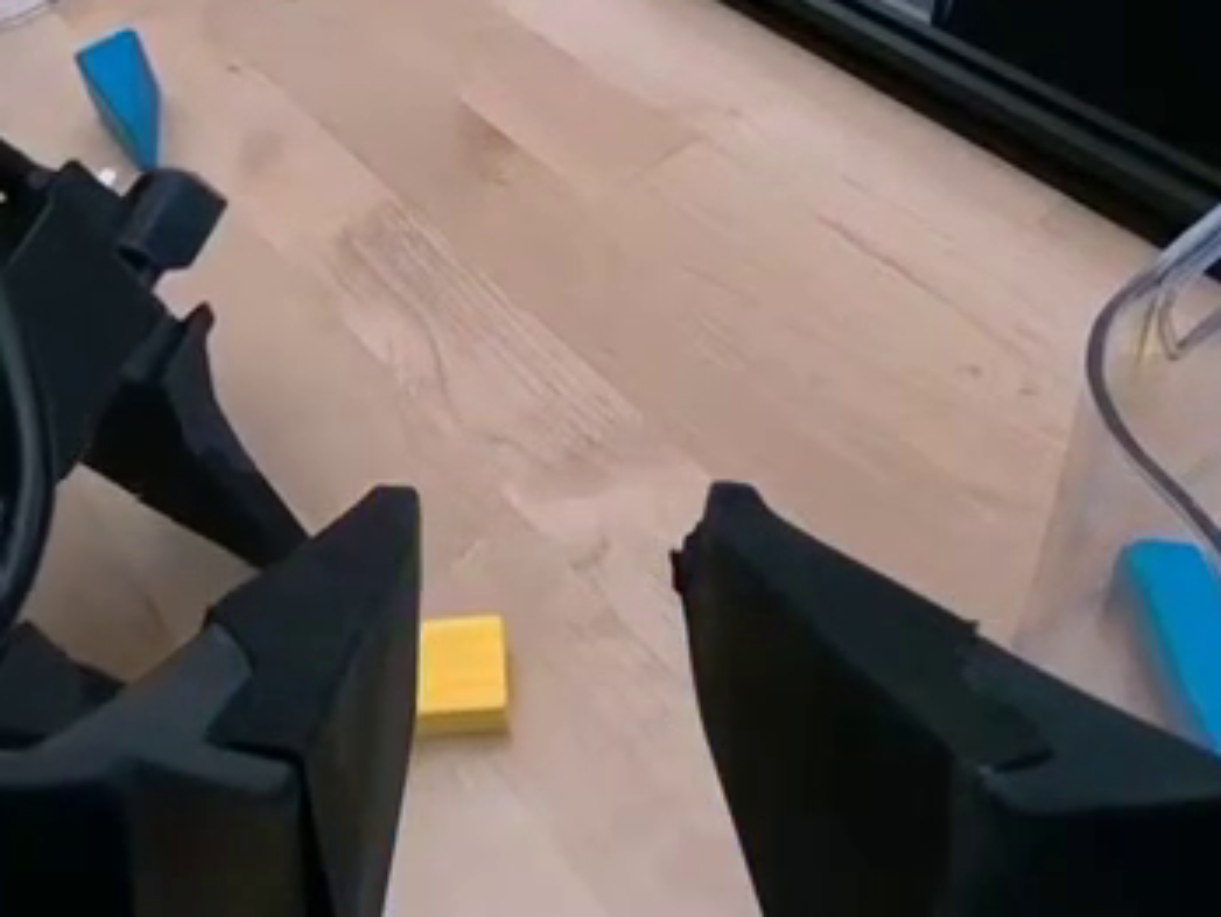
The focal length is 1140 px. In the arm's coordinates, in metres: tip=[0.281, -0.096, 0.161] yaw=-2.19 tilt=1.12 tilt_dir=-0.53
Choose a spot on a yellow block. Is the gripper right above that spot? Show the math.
Yellow block: pixel (463, 642)
Going straight down, the gripper lands: below the image
Offset right in the image ≈ -0.039 m
Offset up in the image ≈ 0.070 m
Image right, in the arm's axes = (cos(yaw), sin(yaw)) = (cos(-2.19), sin(-2.19)) = (-0.580, -0.814)
Image up, in the arm's axes = (-sin(yaw), cos(yaw)) = (0.814, -0.580)
Move = offset right × image right + offset up × image up = -0.039 × (-0.580, -0.814) + 0.070 × (0.814, -0.580) = (0.080, -0.009) m
Goal = tip + move = (0.281, -0.096) + (0.080, -0.009) = (0.361, -0.105) m
Distance to move = √(0.080² + (-0.009)²) = 0.081 m
Lined up (within 0.02 m)? 0.081 ≥ 0.02, so no
